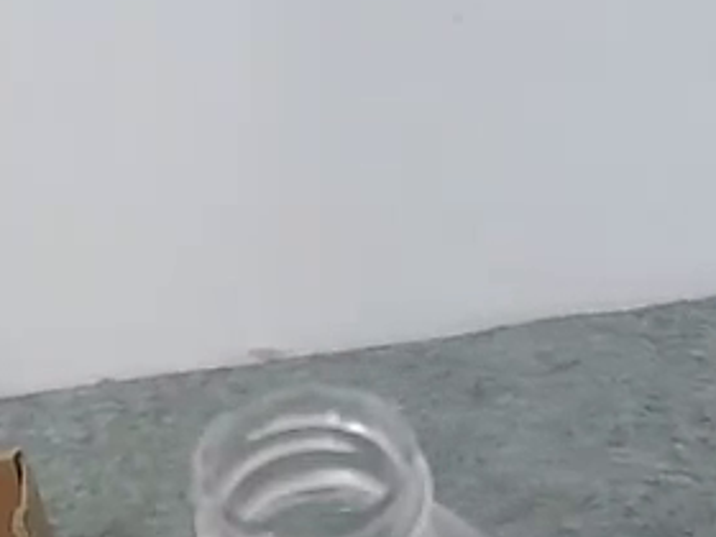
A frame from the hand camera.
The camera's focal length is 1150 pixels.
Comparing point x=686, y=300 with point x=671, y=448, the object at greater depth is point x=686, y=300.
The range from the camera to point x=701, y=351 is 17.7 inches.
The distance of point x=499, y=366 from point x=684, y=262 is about 3.7 inches.
